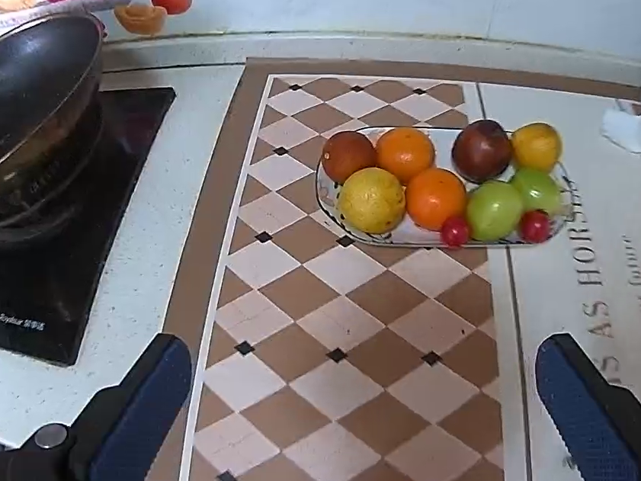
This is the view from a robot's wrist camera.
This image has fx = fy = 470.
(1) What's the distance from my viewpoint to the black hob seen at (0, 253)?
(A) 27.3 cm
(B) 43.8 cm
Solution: B
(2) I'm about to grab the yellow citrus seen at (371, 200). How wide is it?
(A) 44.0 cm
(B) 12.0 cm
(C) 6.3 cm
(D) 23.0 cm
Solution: C
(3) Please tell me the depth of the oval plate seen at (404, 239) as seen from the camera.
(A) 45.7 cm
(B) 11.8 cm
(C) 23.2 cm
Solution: A
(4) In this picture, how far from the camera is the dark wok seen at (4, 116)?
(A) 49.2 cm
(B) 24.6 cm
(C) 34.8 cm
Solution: A
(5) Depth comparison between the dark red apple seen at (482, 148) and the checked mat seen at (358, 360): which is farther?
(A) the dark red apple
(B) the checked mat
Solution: A
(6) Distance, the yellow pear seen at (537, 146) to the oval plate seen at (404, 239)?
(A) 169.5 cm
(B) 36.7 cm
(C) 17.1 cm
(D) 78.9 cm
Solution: C
